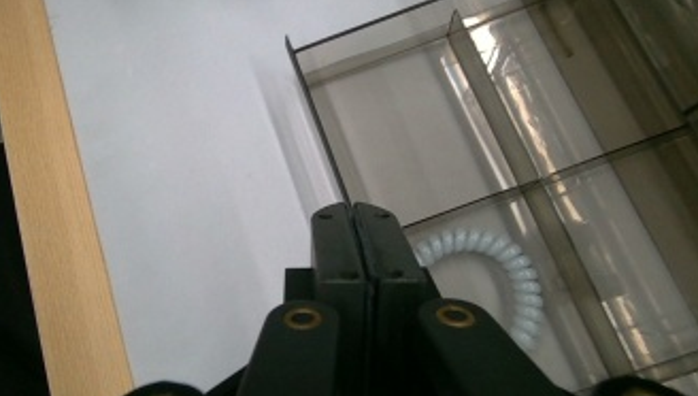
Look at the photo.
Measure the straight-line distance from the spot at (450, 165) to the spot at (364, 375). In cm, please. 12.5
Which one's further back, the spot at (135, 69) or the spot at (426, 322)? spot at (135, 69)
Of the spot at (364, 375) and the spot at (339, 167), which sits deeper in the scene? spot at (339, 167)
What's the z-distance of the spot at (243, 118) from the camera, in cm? 19.1
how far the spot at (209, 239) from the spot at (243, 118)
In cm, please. 5.3
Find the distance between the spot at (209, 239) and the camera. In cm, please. 17.8
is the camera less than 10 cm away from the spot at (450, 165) no
